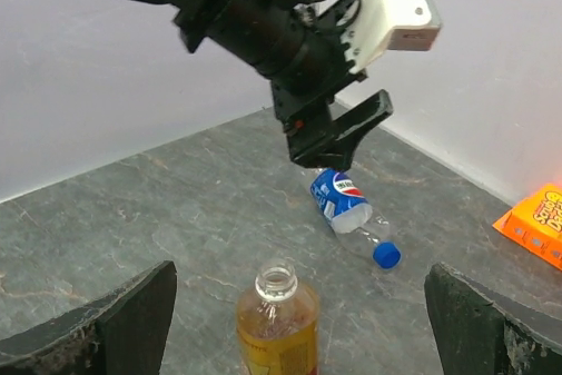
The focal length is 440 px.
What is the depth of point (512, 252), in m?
0.590
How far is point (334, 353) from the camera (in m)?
0.471
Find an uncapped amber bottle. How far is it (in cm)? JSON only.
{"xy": [276, 342], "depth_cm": 32.9}
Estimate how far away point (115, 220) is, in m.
0.610
